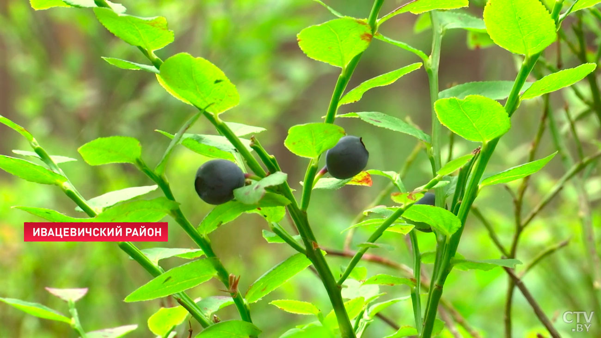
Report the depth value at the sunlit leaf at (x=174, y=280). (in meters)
0.133 m.

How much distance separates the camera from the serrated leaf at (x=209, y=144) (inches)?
5.2 in.

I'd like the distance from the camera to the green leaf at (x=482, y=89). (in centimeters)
15.2 cm.

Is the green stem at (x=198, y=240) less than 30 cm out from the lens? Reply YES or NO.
YES.

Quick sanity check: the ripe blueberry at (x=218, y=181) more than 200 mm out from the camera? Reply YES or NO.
NO.

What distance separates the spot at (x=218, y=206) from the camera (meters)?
0.137 m.

